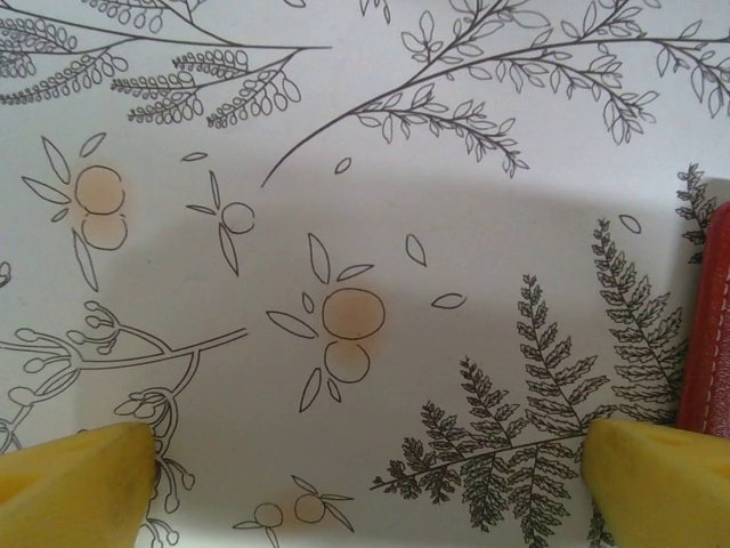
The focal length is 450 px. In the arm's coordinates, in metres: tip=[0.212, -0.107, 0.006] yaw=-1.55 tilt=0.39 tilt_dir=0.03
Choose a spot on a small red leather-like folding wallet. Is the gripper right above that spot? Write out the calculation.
Small red leather-like folding wallet: at (705, 387)
Spot straight below the gripper: (377, 437)
Offset right in the picture: about 0.064 m
Offset up in the picture: about 0.012 m
Picture right, in the arm's axes = (cos(yaw), sin(yaw)) = (cos(-1.55), sin(-1.55)) = (0.021, -1.000)
Picture up, in the arm's axes = (-sin(yaw), cos(yaw)) = (1.000, 0.021)
Move = offset right * picture right + offset up * picture up = 0.064 * (0.021, -1.000) + 0.012 * (1.000, 0.021) = (0.013, -0.064) m
Target = tip + move = (0.212, -0.107) + (0.013, -0.064) = (0.225, -0.171) m
Length of the move = sqrt(0.013^2 + (-0.064)^2) = 0.065 m
Lined up (within 0.02 m)? 0.065 >= 0.02, so no
